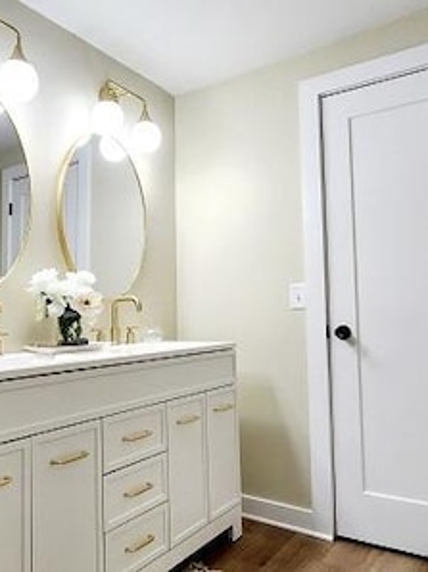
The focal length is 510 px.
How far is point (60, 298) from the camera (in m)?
2.010
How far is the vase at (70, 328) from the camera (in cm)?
202.5
